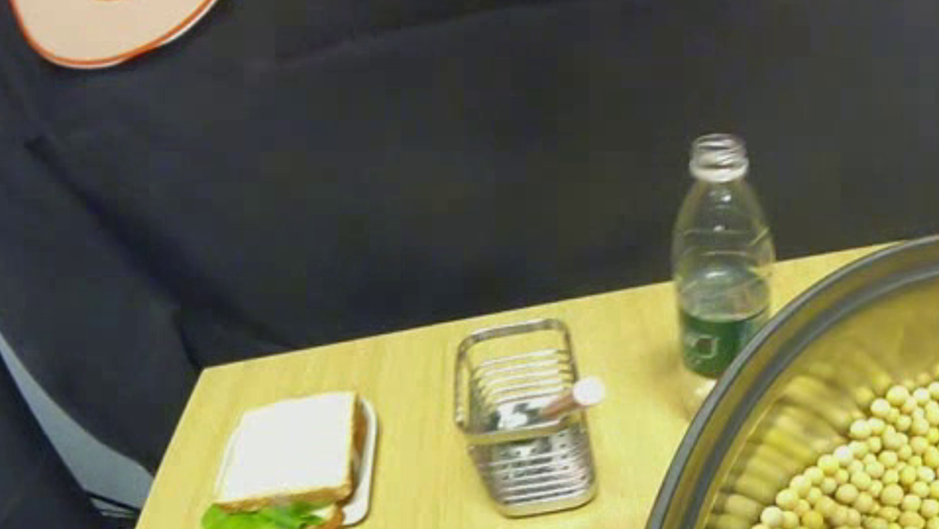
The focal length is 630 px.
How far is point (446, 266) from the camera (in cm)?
64.9
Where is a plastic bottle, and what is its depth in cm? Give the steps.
Pixel: (719, 233)
Edges: (672, 256), (773, 256)
Size in pixels = 773 - 672 = 101 px
Actual size ≈ 5.7 cm
Distance = focal length × actual size / size in pixels = 630 × 5.7 / 101 = 35.6 cm
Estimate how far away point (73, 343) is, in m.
0.603
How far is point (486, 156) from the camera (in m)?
0.561
